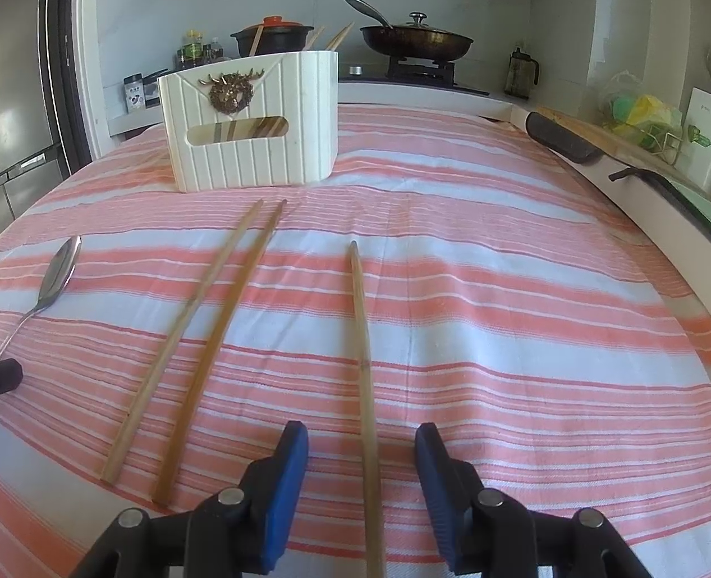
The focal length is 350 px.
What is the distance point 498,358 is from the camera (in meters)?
0.150

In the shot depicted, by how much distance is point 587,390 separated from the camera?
134 mm

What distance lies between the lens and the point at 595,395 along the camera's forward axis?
132 millimetres

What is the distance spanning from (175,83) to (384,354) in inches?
11.35

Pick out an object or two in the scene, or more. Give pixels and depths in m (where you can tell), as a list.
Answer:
- single wooden chopstick (364, 356): 0.151 m
- cream utensil holder (251, 123): 0.269 m
- fridge (1, 121)
- spoon (57, 281)
- black pot (267, 36)
- cutting board (590, 137): 0.368 m

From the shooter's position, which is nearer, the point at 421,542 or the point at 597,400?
the point at 421,542

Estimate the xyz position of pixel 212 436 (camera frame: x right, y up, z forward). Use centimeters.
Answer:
(-5.6, -5.5, 11.6)

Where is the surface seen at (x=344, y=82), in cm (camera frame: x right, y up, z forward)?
(-2.5, 48.1, 69.5)

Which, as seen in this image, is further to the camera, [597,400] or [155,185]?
[155,185]

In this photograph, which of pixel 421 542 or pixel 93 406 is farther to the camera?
pixel 93 406

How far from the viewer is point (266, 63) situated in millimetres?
232

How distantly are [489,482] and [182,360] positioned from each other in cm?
14.2

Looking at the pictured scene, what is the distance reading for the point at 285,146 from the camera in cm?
28.2

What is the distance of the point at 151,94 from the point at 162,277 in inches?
36.90

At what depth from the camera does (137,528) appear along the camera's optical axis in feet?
0.171

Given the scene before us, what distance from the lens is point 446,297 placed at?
182 millimetres

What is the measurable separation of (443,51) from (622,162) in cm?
68.8

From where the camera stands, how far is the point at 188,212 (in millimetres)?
270
